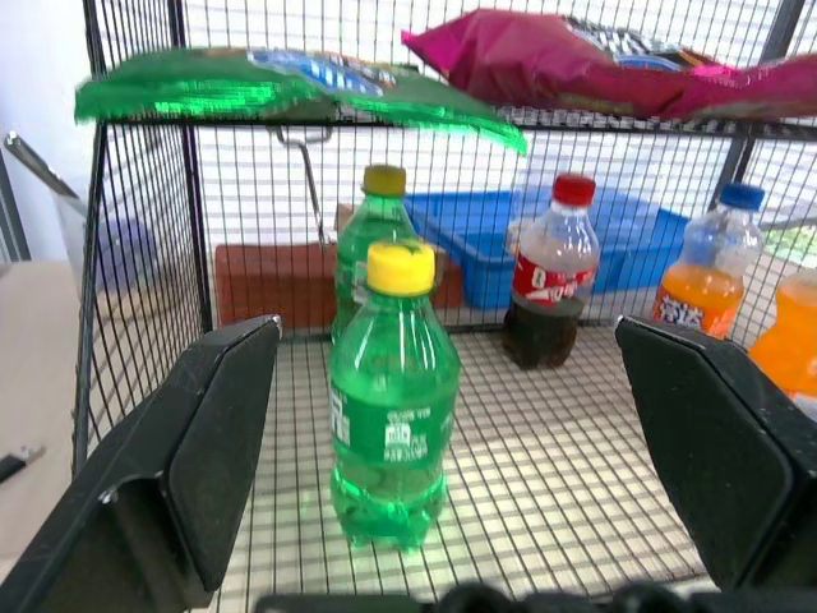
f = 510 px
Operator: Tell me the width of the cola bottle in the real world. Measure in m.
Robot: Around 0.059 metres.
Operator: Please estimate the real-world length of the cola bottle, taking its longest visible dimension. Measure in m.
Robot: Around 0.155 metres.
Operator: What's the distance between the cola bottle near (x=557, y=258) and the blue cap near (x=742, y=197) in m?
Robot: Around 0.155 metres.
Operator: Along the viewing direction, how far away is the blue cap in m?
Robot: Around 0.385 metres.
